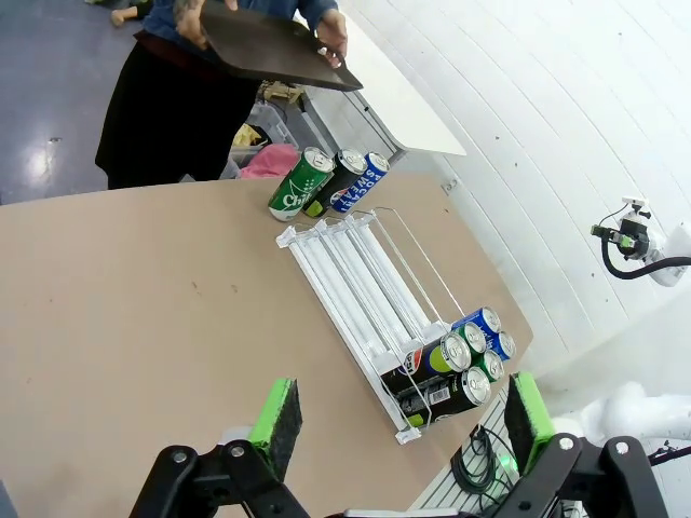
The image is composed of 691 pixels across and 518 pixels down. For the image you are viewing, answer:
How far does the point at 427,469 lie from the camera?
557 millimetres

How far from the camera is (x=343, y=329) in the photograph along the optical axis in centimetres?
59.6

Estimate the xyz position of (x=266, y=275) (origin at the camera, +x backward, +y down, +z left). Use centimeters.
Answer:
(-57.1, 1.8, 11.5)

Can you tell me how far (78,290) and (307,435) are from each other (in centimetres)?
33.6

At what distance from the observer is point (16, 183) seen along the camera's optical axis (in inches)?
45.10

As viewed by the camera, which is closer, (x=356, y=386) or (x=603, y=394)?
(x=356, y=386)

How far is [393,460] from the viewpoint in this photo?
1.742ft

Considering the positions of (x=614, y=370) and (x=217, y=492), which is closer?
(x=217, y=492)

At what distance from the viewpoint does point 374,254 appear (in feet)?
2.447

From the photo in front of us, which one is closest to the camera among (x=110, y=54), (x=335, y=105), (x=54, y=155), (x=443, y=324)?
(x=443, y=324)

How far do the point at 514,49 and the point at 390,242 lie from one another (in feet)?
5.404

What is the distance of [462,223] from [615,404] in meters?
0.656

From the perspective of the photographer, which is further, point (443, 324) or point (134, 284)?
point (443, 324)

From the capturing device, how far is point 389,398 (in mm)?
577

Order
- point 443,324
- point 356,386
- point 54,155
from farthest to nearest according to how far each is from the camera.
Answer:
1. point 54,155
2. point 443,324
3. point 356,386

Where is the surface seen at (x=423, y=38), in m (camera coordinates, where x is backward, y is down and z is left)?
(-2.023, -1.331, -0.468)

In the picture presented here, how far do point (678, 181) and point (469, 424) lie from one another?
65.57 inches

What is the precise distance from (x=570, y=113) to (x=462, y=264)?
1299 millimetres

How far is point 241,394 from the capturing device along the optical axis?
0.450 meters

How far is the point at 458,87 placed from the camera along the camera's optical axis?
197.2 cm

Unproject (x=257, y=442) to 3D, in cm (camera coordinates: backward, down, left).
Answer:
(-10.5, 5.3, 2.6)

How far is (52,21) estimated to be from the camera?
1610 mm

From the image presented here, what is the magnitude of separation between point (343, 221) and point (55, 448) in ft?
1.918
